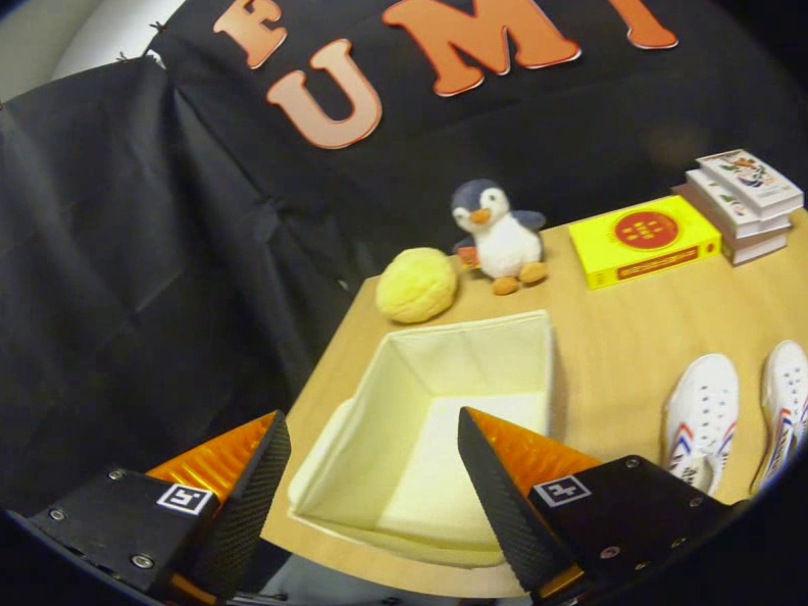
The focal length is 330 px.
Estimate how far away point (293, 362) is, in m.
1.10
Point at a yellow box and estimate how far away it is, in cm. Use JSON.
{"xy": [644, 241], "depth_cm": 41.4}
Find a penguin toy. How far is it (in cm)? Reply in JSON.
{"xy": [502, 236], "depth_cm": 54.9}
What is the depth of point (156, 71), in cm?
80.2
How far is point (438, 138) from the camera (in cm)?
72.2
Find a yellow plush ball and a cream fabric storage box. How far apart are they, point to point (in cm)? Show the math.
Yellow plush ball: at (416, 285), depth ≈ 59.7 cm
Cream fabric storage box: at (481, 349), depth ≈ 34.2 cm
Gap across the image ≈ 8.3 cm
Depth gap = 59.7 - 34.2 = 25.5 cm
Distance = sqrt(gap across the image^2 + depth gap^2) = sqrt(8.3^2 + 25.5^2) = 26.8 cm
